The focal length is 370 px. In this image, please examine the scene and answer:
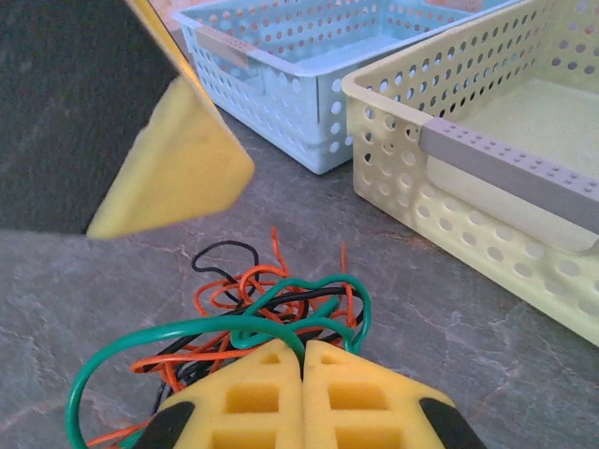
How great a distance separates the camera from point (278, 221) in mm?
247

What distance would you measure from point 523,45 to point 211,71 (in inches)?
11.14

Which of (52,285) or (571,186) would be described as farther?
(52,285)

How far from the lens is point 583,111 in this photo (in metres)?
0.318

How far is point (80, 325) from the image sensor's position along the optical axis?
0.197 meters

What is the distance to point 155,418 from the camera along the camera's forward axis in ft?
0.198

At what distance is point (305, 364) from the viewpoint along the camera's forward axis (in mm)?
77

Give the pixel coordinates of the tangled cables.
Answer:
[270, 290]

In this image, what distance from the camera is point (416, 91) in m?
0.251

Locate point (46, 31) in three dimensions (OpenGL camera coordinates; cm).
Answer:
(-3.7, 2.7, -5.2)

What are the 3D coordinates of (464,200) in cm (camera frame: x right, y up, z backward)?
(7.9, 1.0, -17.9)

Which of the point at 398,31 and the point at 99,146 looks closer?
the point at 99,146

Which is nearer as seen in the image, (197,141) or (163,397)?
(197,141)

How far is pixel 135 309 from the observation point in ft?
0.665

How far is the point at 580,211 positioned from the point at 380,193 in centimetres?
11.7

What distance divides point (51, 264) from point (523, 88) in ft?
1.393

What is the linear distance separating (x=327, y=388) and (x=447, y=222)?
0.506 ft

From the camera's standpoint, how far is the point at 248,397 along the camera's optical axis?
7.3 centimetres
